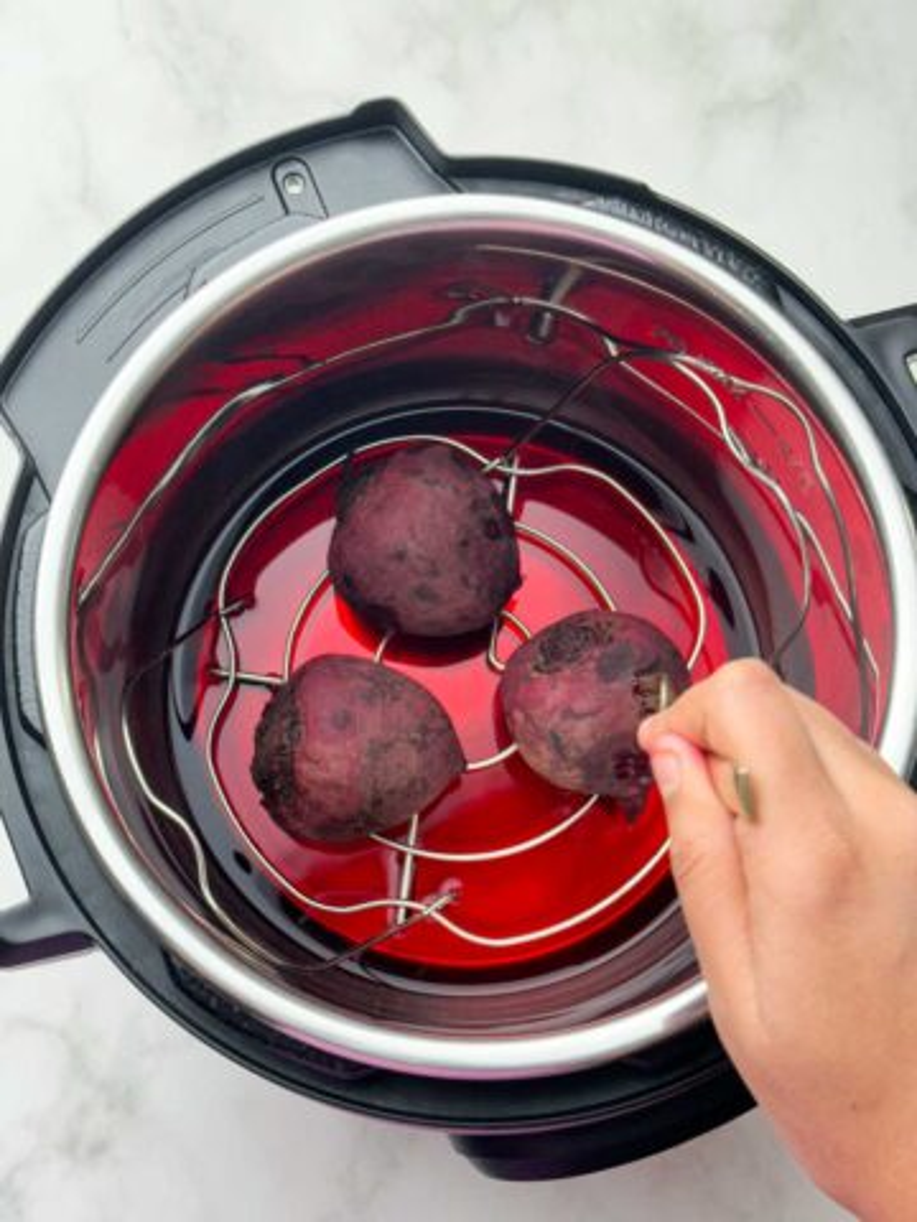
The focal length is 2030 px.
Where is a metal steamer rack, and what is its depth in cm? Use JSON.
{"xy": [505, 625], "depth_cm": 69.7}
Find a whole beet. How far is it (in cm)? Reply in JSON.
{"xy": [352, 749], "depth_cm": 61.9}
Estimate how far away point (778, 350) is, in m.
0.578
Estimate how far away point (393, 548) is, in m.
0.637
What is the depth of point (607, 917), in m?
0.668
